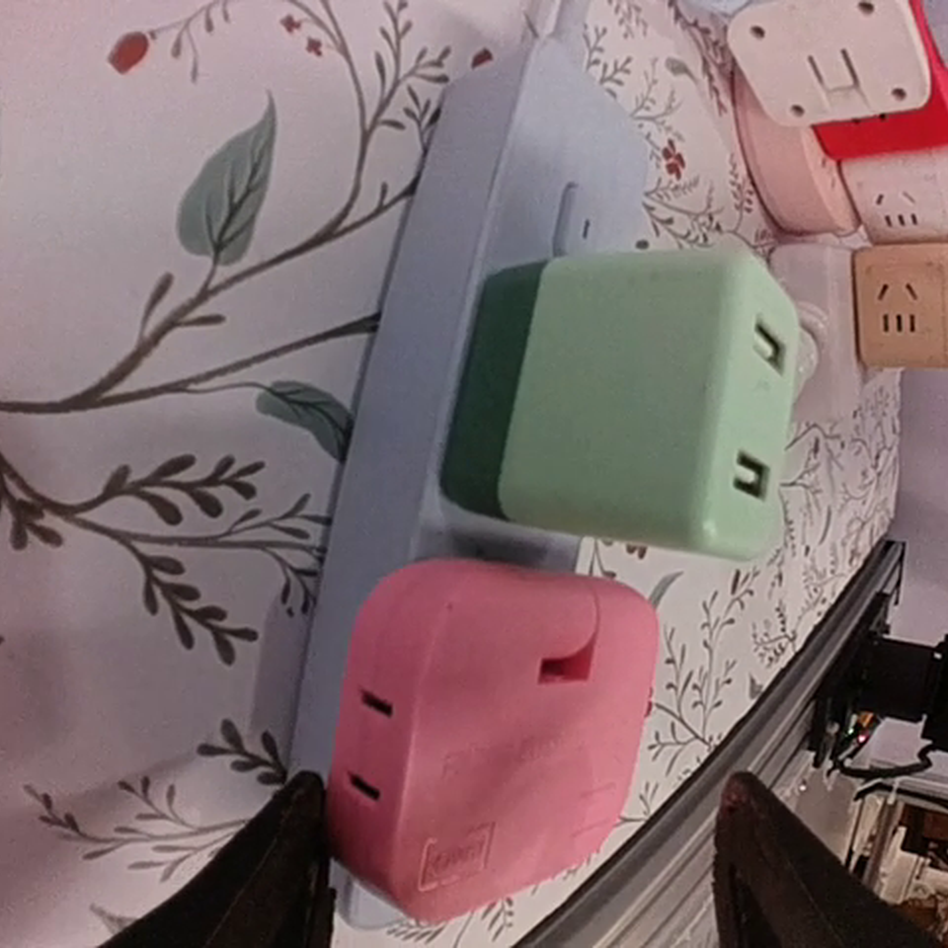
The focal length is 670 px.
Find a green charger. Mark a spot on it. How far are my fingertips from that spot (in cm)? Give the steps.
Where the fingertips would meet: at (524, 813), depth ≈ 9.3 cm
Green charger: at (623, 405), depth ≈ 8.8 cm
Forward = object depth - fingertip depth = 8.8 - 9.3 = -0.5 cm
Right of the fingertips ≈ 1.3 cm
Down from the fingertips ≈ -6.0 cm
Total distance = sqrt(forward^2 + right^2 + down^2) = sqrt((-0.5)^2 + 1.3^2 + (-6.0)^2) = 6.2 cm
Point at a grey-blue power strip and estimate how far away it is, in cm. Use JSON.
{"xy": [536, 166], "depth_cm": 11.5}
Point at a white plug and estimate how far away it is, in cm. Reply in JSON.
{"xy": [838, 60], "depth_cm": 18.2}
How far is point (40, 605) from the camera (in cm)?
8.1
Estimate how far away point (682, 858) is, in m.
0.27
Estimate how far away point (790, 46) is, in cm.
18.5
